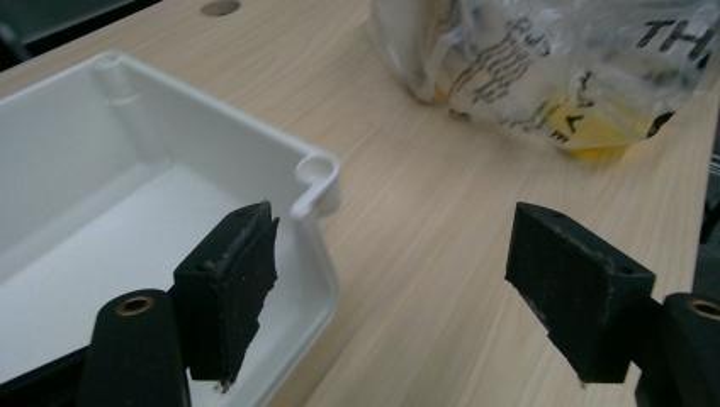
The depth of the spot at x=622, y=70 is 24.4 cm.
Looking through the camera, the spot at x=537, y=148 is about 28.3 cm away.
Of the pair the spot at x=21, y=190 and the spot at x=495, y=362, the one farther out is the spot at x=21, y=190.
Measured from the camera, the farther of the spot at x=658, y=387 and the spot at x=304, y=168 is the spot at x=304, y=168.
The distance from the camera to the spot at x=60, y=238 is 24.0 cm.
